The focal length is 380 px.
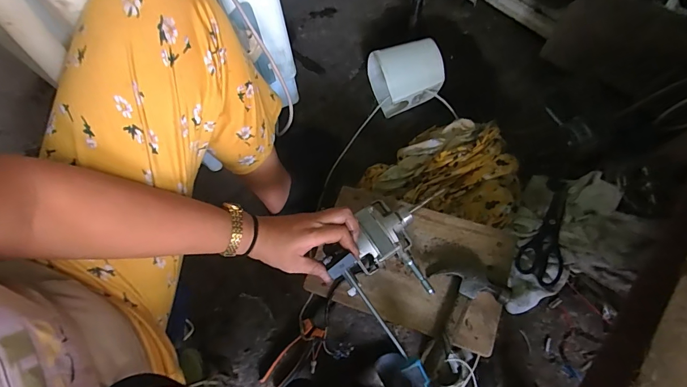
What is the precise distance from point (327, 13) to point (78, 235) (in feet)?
2.749

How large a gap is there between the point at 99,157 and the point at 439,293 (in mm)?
460

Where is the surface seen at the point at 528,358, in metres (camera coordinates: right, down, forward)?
(0.324, 0.289, 0.663)

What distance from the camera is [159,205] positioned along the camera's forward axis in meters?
0.369

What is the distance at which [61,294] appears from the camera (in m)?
0.341

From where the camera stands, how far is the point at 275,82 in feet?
2.377

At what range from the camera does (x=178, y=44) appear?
14.72 inches

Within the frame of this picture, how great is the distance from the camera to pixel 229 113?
0.470 m

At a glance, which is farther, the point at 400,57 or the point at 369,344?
the point at 400,57

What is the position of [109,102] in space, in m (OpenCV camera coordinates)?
(-0.226, -0.088, 0.365)

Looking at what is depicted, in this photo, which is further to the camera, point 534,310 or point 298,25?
point 298,25

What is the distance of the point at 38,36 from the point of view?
37.5 centimetres

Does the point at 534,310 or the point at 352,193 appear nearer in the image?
the point at 352,193

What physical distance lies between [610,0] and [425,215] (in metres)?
0.464

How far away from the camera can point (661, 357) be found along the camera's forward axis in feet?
1.184

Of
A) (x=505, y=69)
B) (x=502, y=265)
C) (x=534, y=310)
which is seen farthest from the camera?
(x=505, y=69)

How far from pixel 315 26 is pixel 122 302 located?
78.7 centimetres

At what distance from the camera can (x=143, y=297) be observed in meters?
0.420

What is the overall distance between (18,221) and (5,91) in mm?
930

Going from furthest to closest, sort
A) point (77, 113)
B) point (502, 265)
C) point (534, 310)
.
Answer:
1. point (534, 310)
2. point (502, 265)
3. point (77, 113)

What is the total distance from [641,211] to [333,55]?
2.288ft

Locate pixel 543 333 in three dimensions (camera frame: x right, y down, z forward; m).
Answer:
(0.357, 0.250, 0.676)

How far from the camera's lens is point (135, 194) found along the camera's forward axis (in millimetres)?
355
